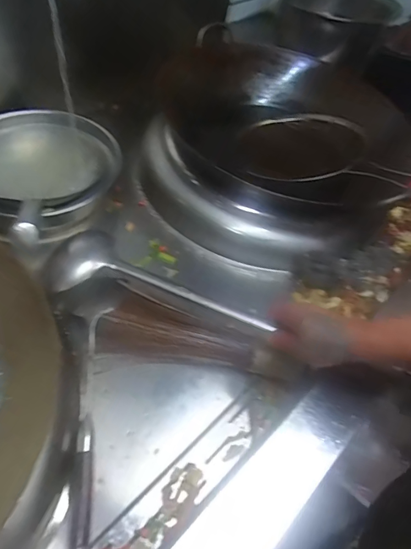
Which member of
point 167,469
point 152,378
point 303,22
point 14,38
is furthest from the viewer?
point 303,22

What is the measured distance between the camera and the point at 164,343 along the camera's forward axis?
1.943 ft

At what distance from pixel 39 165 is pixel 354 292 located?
565 mm

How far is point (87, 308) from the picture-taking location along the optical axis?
0.589 metres

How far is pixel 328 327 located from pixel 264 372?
12.7cm

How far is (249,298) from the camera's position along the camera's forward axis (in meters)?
0.758

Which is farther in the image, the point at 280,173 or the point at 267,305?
the point at 280,173

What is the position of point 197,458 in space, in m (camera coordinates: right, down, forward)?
(-0.015, 0.231, 0.550)

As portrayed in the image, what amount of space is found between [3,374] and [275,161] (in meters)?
0.696

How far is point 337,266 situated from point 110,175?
1.362 feet

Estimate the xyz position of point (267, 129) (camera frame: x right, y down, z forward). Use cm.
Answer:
(12.6, -31.0, 88.7)

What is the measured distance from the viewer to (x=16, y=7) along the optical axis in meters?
0.674

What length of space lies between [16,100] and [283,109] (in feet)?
1.906

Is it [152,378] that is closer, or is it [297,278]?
[152,378]

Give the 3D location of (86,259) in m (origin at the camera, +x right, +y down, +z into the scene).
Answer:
(-0.178, -0.023, 0.590)

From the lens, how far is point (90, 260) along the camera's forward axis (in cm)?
59.1

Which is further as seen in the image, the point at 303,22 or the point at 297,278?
the point at 303,22

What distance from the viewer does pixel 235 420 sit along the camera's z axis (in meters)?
0.587

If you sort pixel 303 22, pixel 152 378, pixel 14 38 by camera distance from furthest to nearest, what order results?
pixel 303 22, pixel 14 38, pixel 152 378

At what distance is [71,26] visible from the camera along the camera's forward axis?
101.5 cm

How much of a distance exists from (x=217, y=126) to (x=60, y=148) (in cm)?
36.2

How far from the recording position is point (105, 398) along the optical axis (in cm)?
55.8

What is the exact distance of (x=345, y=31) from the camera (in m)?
0.861
